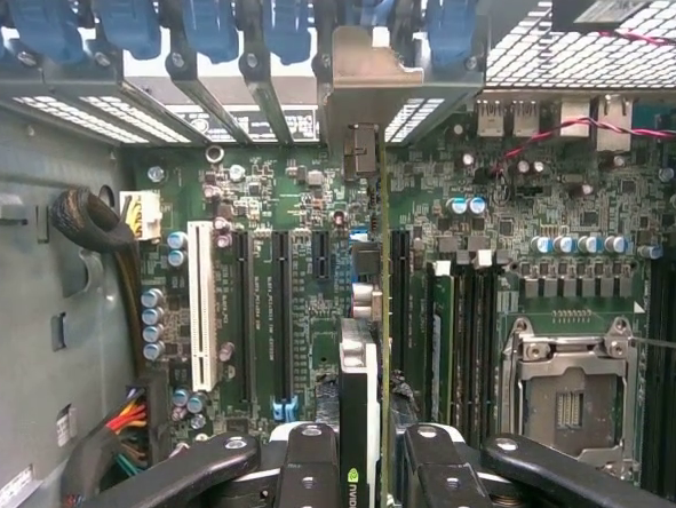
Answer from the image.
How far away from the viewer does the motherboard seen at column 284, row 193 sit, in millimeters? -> 235 mm
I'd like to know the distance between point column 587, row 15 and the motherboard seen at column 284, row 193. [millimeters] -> 161 mm
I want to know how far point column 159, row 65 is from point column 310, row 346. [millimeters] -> 158 mm
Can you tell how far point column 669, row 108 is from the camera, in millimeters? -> 232 mm
